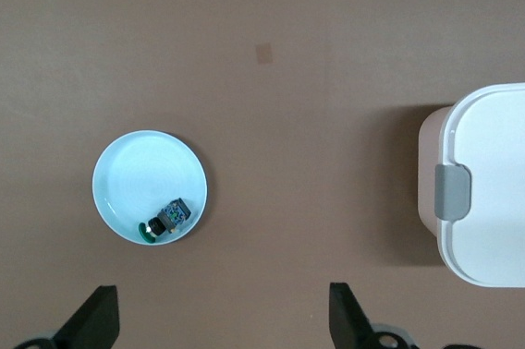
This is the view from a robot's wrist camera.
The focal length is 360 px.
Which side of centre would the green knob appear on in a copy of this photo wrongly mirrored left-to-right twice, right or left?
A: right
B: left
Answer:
B
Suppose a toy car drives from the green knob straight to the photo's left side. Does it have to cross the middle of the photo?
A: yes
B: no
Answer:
B
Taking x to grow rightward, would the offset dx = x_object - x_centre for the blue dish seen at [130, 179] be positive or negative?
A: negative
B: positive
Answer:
A
